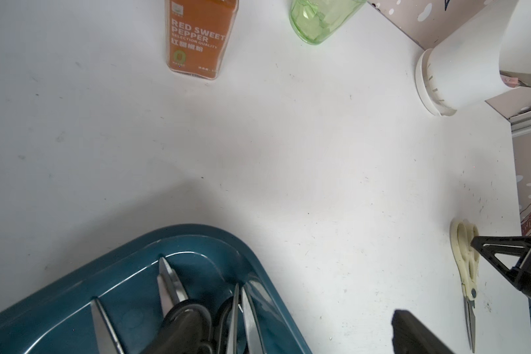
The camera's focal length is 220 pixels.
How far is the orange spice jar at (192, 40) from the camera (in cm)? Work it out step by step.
Actual span ≈ 4.5 cm
Endpoints: (166, 40), (228, 40)
Span in pixels = 228 - 166 = 62 px
Distance = focal length * actual span / span in pixels = 220 * 4.5 / 62 = 16.0 cm
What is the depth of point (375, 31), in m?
0.360
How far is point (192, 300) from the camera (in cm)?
15.8
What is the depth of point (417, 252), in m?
0.333
